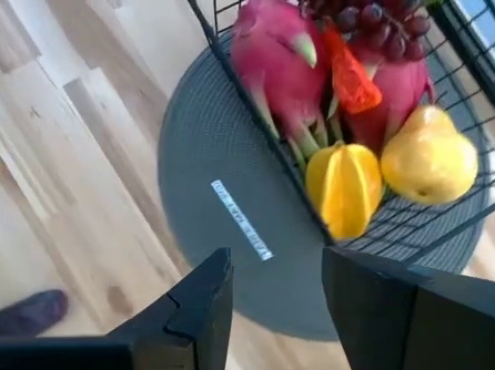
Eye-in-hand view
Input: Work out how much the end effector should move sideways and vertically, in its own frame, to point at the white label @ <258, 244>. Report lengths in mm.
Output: right by 1 millimeter, down by 122 millimeters
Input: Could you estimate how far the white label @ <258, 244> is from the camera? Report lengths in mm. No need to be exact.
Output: roughly 380 millimeters
